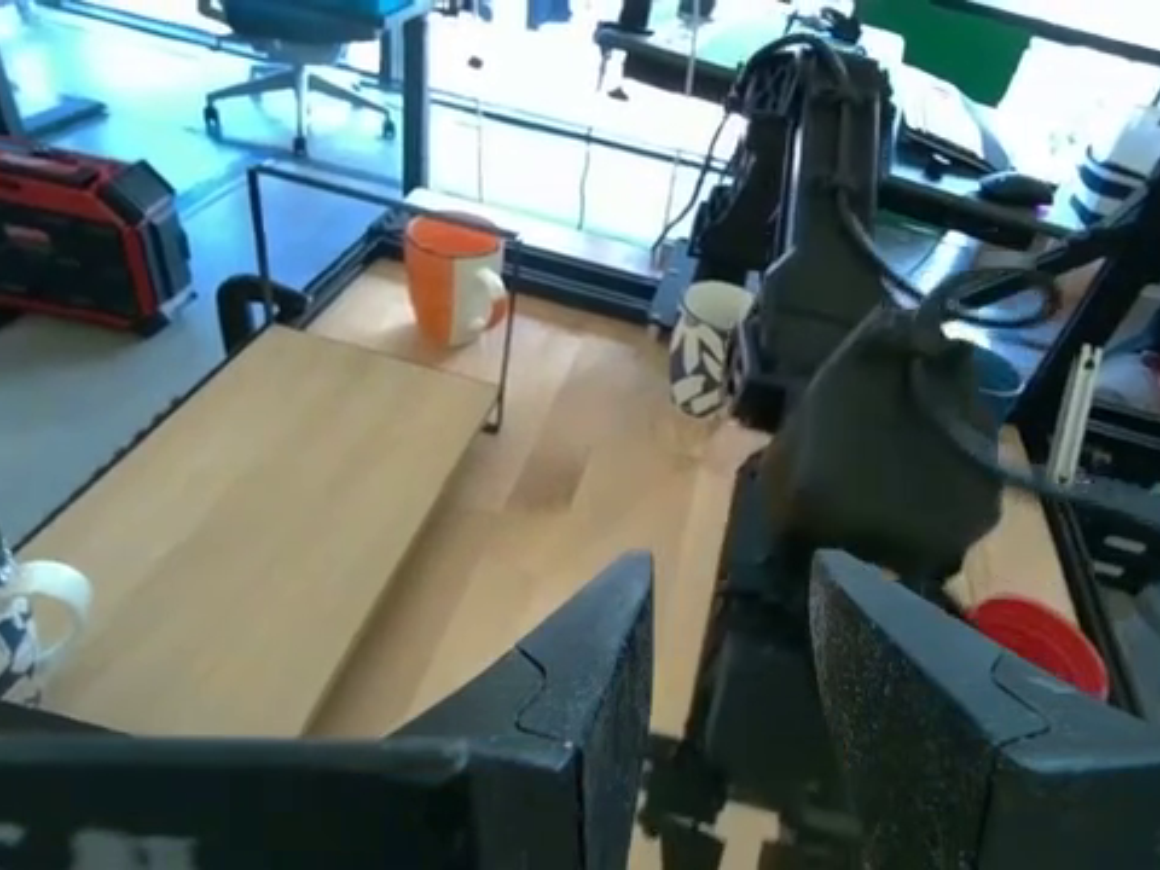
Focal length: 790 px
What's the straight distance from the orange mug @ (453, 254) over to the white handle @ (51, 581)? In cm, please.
41.8 centimetres
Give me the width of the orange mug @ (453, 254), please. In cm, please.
8.2 centimetres
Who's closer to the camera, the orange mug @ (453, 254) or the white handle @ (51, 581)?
The white handle
